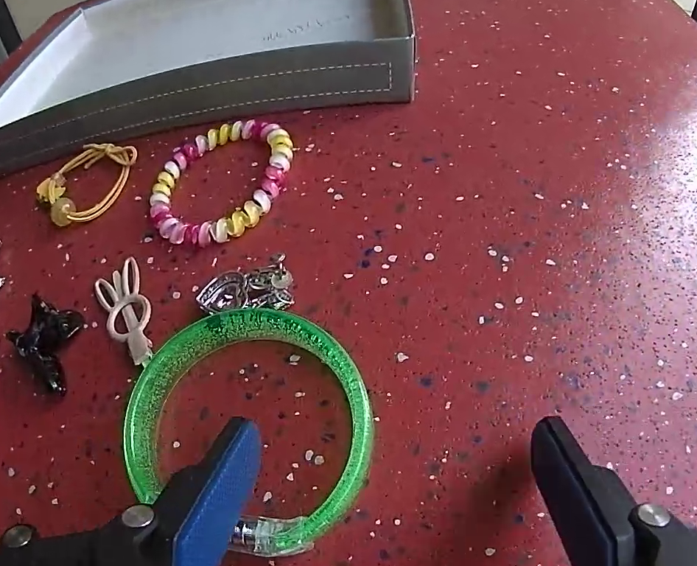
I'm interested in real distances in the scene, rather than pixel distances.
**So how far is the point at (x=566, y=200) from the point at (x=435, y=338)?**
3.4in

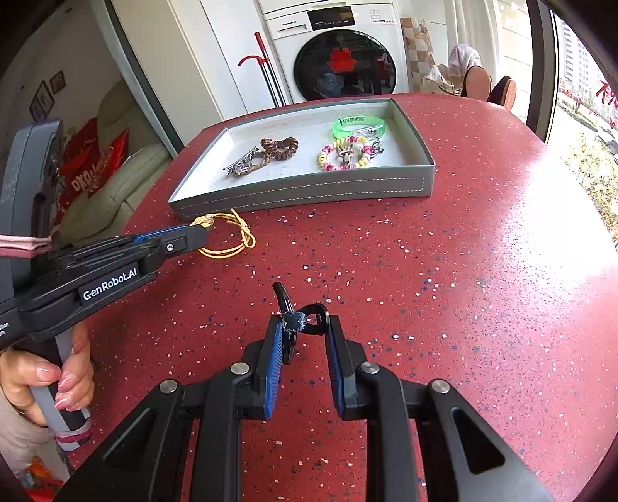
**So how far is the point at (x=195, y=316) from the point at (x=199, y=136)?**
20.3in

